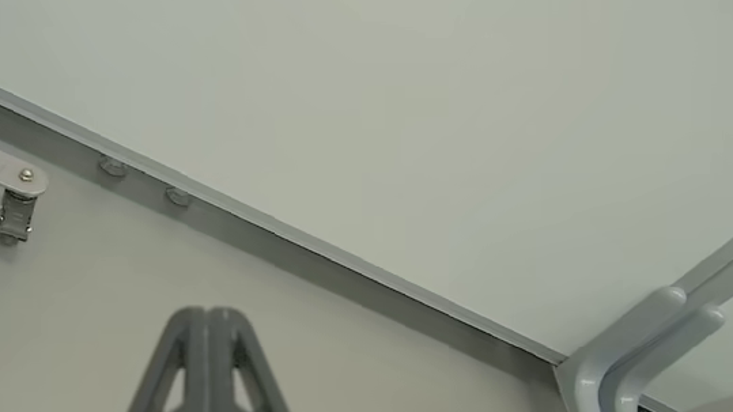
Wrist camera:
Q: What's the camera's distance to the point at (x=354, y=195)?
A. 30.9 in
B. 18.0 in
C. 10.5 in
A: A.
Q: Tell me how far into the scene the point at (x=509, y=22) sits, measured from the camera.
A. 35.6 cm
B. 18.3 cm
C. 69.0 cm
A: C.
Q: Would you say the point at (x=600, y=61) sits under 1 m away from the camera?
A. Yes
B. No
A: A.
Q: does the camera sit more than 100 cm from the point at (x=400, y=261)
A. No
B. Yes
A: A.
